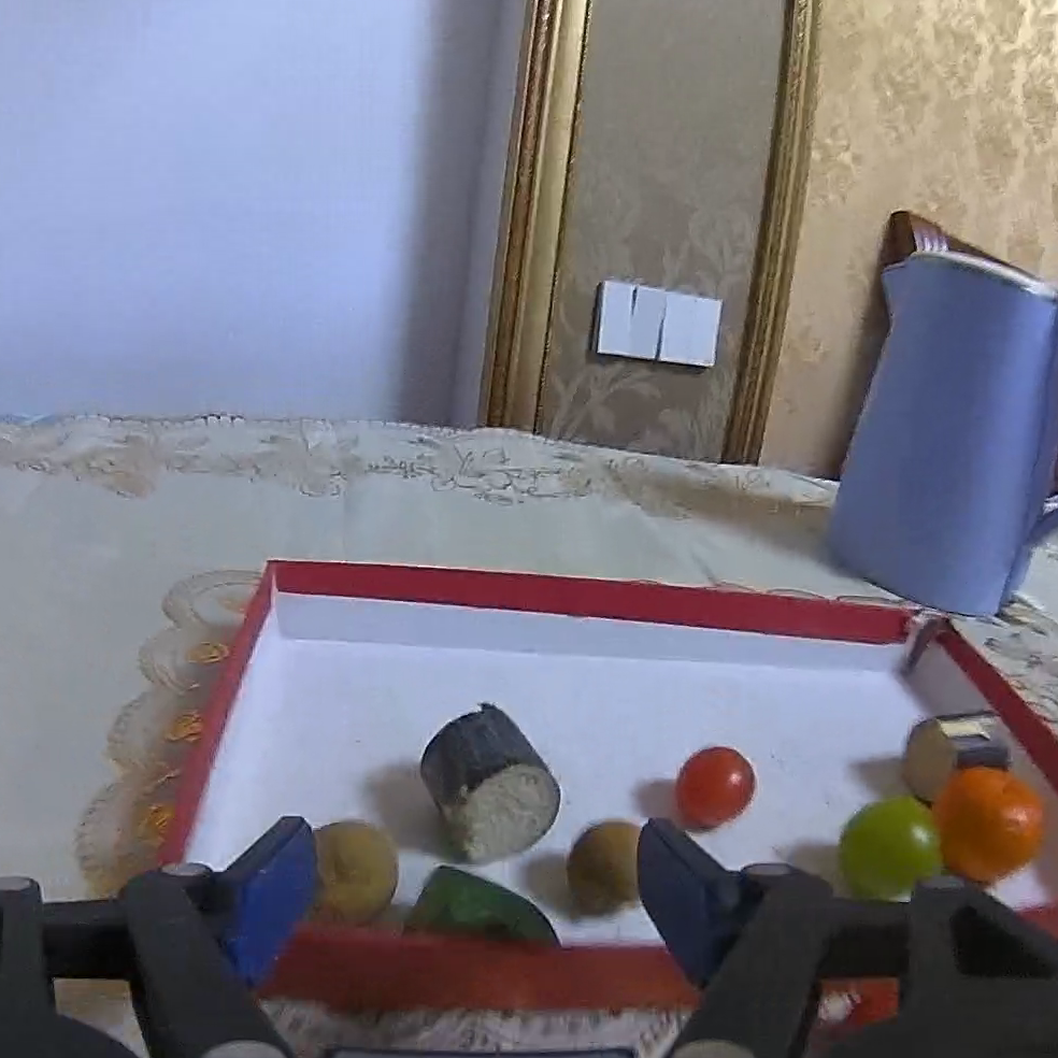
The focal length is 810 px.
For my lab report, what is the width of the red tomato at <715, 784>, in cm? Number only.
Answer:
2.9
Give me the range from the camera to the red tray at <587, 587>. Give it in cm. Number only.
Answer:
33.0
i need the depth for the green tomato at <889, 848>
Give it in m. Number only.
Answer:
0.214
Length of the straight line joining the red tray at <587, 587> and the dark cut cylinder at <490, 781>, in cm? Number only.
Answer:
13.9
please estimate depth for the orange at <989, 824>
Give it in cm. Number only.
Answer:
22.4
